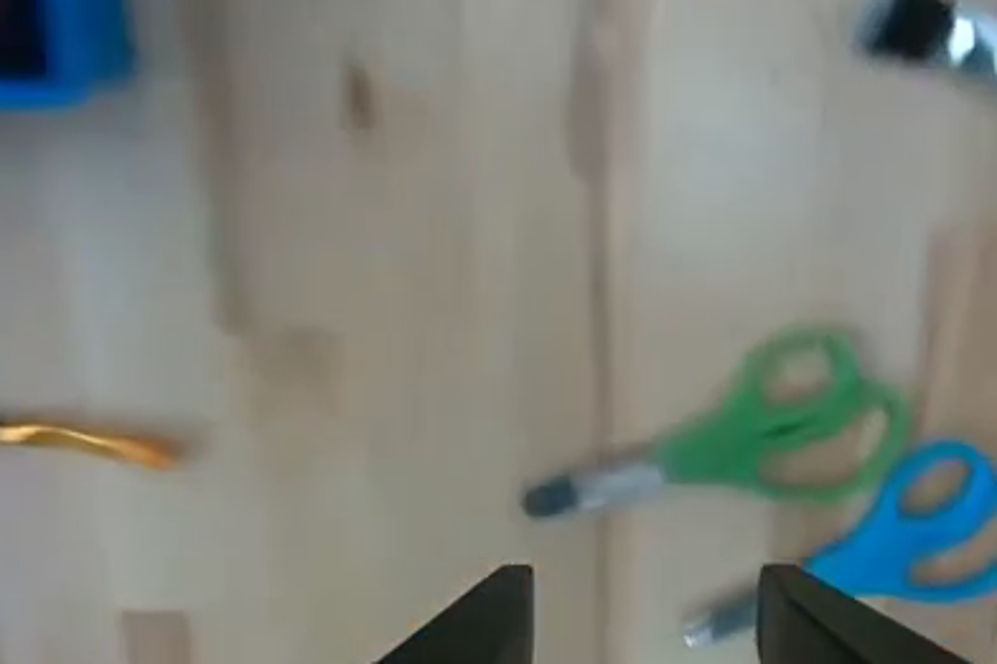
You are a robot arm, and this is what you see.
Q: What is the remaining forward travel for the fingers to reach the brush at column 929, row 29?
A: 16 centimeters
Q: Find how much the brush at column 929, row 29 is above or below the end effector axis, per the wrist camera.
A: Up: 9 centimeters
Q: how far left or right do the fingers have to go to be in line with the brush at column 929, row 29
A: Right: 9 centimeters
